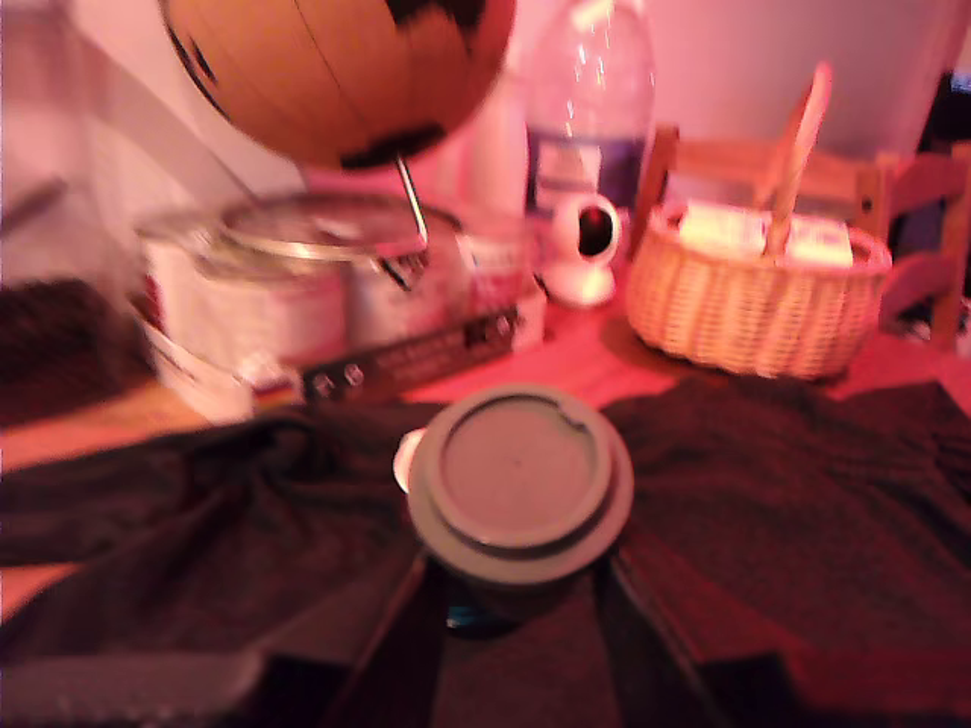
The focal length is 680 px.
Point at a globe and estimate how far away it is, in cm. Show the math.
Location: (345, 84)
Edges: (196, 84), (490, 84)
Size in pixels = 490 − 196 = 294 px
True size ≈ 19.2 cm
Distance = focal length × true size / size in pixels = 680 × 19.2 / 294 = 44.4 cm
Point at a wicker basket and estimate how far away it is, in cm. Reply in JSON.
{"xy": [769, 314], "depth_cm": 58.1}
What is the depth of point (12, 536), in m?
0.35
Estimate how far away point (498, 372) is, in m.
0.60
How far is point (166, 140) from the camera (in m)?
0.57
